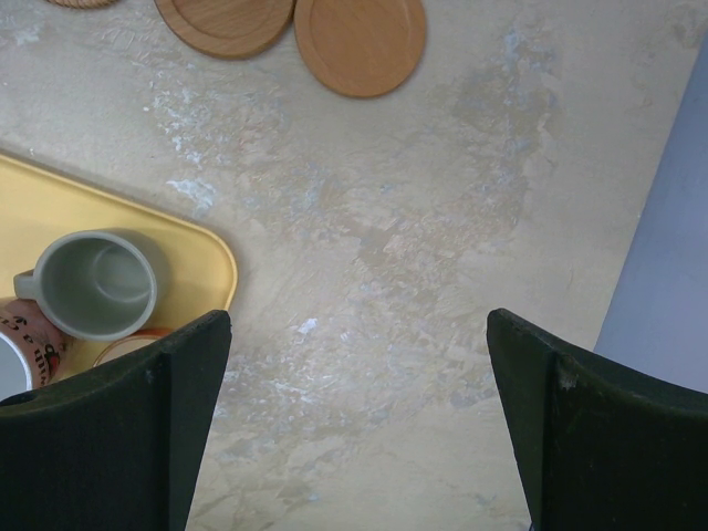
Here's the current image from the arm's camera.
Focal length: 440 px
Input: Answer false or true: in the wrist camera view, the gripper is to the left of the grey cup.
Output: false
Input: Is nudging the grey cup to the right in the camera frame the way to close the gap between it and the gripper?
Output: yes
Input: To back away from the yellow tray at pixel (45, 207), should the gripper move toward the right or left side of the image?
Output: right
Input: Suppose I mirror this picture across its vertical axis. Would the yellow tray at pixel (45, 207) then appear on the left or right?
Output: right
